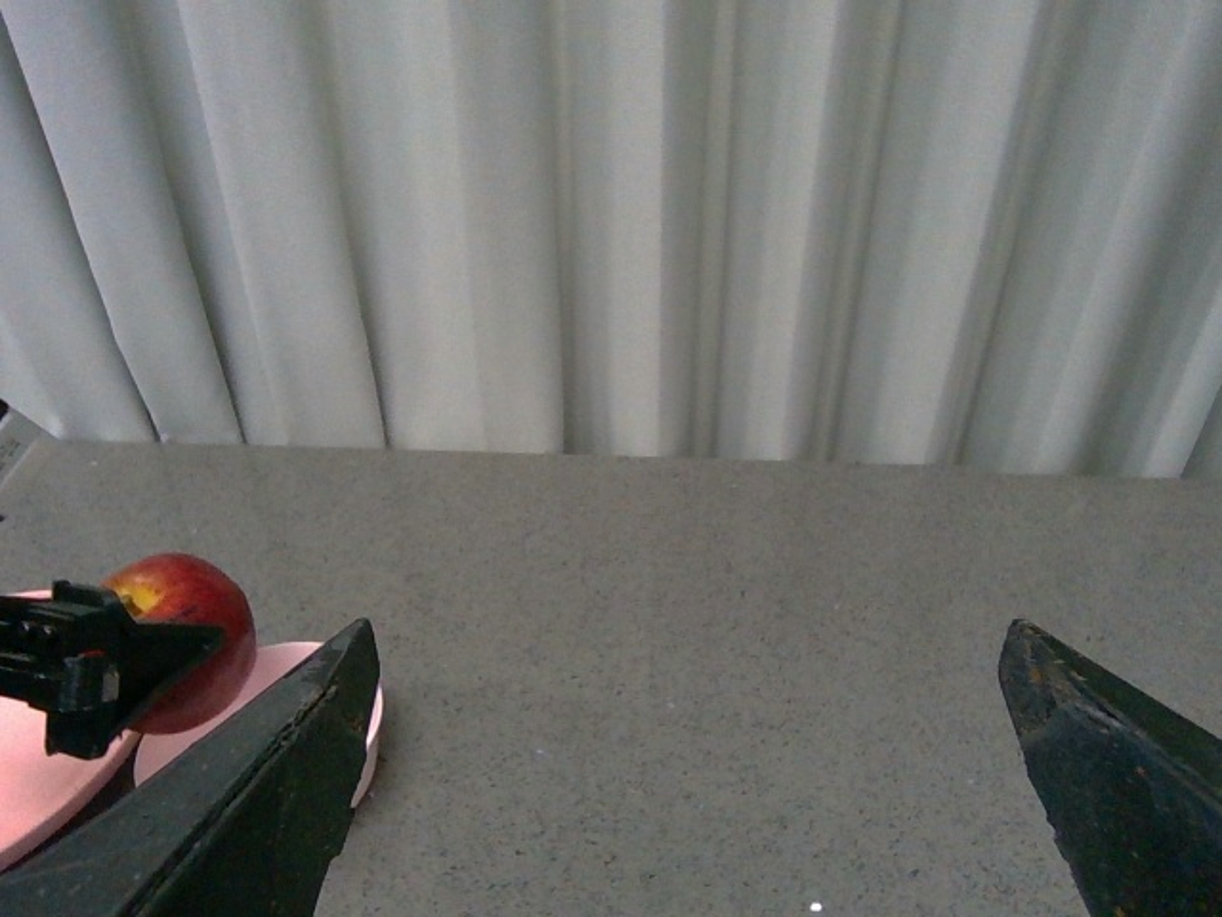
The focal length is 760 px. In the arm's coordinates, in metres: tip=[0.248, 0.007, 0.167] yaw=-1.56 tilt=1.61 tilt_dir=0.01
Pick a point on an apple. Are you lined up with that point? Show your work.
Apple: pixel (163, 587)
Going straight down, the gripper lands: below the image
Error right in the image ≈ -0.220 m
Error up in the image ≈ 0.202 m
Image right, in the arm's axes = (cos(yaw), sin(yaw)) = (cos(-1.56), sin(-1.56)) = (0.011, -1.000)
Image up, in the arm's axes = (-sin(yaw), cos(yaw)) = (1.000, 0.011)
Move = error right · image right + error up · image up = -0.220 · (0.011, -1.000) + 0.202 · (1.000, 0.011) = (0.200, 0.222) m
Goal = tip + move = (0.248, 0.007) + (0.200, 0.222) = (0.448, 0.229) m
Length of the move = √(0.200² + 0.222²) = 0.299 m
Lined up (within 0.02 m)? 0.299 ≥ 0.02, so no
